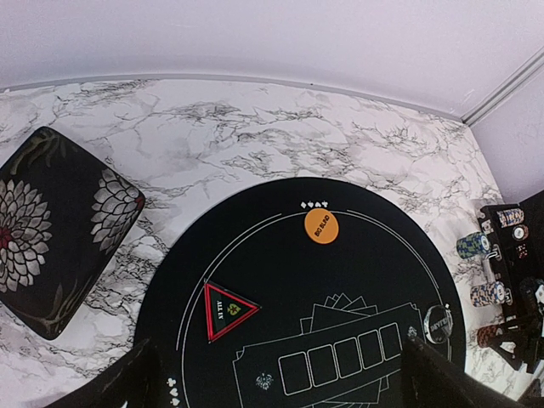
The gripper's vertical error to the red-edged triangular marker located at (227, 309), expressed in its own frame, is 5.2 in down.
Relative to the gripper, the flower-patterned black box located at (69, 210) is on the left.
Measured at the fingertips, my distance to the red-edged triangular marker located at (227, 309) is 8.4 in.
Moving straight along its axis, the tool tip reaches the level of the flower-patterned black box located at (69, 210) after 7.0 in.
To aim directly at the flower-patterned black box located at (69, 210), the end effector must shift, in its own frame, down.
